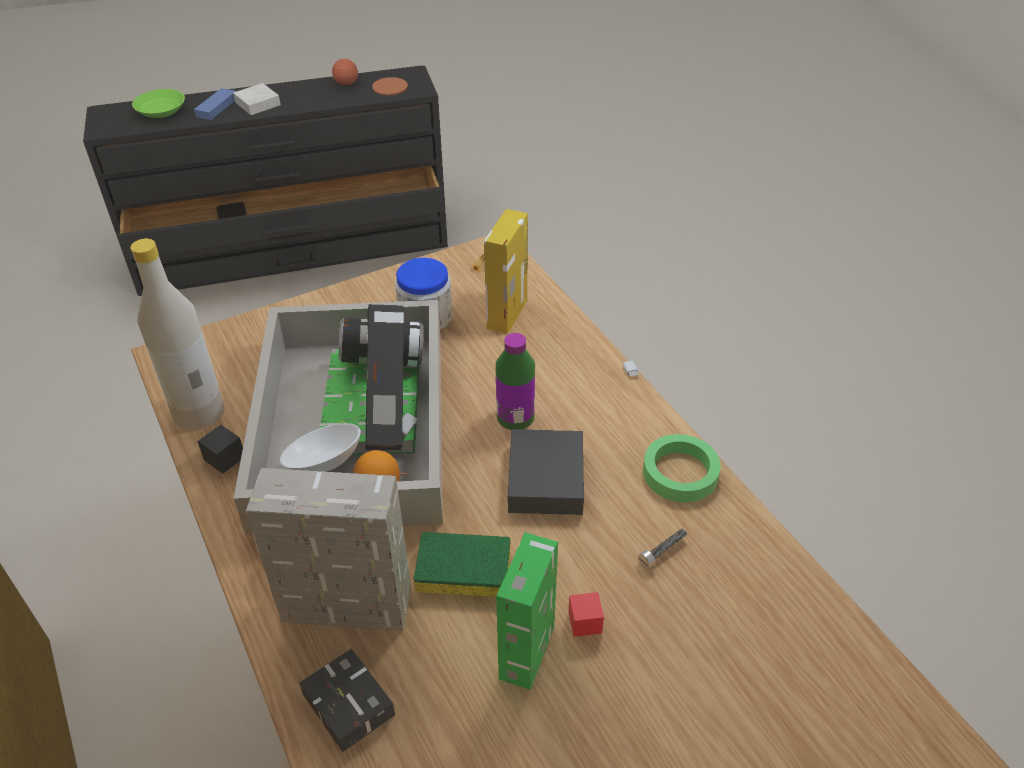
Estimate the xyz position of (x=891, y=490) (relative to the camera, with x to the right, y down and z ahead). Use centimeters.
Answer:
(83.9, 23.5, 210.8)

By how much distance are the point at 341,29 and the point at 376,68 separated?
0.389 m

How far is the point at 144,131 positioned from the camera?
2320 millimetres

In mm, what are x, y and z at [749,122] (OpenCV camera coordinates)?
(819, -901, 3286)

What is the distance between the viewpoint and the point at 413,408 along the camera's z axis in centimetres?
137.9

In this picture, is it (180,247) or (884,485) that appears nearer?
(884,485)

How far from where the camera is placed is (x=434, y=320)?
57.13 inches

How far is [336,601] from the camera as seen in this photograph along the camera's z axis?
3.665 ft

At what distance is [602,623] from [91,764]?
1.075m

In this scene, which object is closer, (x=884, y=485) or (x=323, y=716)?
(x=323, y=716)

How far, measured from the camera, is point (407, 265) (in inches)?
59.79

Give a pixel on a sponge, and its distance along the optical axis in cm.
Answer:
(461, 564), 118.6 cm

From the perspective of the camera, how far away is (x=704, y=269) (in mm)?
2689

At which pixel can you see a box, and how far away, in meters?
[506, 270], 1.452 meters

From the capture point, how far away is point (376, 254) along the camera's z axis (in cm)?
271.2

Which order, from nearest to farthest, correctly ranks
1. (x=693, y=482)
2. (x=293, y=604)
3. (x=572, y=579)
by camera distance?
(x=293, y=604), (x=572, y=579), (x=693, y=482)

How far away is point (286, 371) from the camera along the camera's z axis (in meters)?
1.477

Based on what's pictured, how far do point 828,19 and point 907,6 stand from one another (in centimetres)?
29.8

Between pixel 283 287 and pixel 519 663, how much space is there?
70.89 inches
